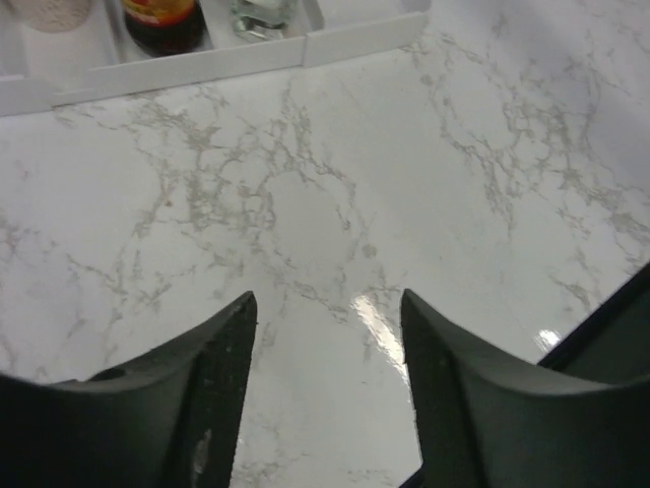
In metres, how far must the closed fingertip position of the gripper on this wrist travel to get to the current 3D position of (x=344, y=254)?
0.20

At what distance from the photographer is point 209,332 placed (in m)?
0.10

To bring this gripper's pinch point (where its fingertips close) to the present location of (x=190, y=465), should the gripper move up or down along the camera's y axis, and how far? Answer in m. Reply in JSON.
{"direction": "down", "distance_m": 0.027}

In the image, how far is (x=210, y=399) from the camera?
93mm

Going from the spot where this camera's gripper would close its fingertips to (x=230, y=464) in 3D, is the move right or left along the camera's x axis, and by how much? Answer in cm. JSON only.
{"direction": "left", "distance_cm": 2.6}

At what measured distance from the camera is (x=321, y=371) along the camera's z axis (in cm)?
32.4

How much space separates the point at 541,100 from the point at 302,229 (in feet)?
0.99

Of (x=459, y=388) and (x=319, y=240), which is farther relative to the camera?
(x=319, y=240)

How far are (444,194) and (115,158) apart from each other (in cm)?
29.7

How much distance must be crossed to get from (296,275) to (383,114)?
18.2cm

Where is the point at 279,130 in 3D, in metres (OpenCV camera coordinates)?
(-0.047, -0.106, 0.369)

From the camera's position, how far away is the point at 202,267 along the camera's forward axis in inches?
12.92

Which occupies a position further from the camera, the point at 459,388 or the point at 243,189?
the point at 243,189

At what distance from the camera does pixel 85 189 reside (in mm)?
327

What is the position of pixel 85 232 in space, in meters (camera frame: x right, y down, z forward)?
(-0.198, -0.011, 0.320)

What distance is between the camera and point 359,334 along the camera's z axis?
336 mm

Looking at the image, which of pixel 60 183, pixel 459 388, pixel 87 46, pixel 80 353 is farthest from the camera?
pixel 87 46

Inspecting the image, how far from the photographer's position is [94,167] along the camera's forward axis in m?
0.33

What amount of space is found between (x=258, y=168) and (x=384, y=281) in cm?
15.0

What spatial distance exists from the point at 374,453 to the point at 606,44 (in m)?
0.52

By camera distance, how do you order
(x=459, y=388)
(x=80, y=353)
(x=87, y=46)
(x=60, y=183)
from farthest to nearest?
(x=87, y=46)
(x=60, y=183)
(x=80, y=353)
(x=459, y=388)

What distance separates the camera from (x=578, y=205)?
403mm

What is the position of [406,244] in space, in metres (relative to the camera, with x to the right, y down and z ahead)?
(0.069, -0.001, 0.362)

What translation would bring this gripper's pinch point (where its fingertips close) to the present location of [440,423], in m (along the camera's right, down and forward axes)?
(0.026, 0.021, -0.060)

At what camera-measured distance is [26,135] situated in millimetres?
330

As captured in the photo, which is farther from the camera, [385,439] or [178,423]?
[385,439]

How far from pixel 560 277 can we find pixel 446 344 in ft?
1.15
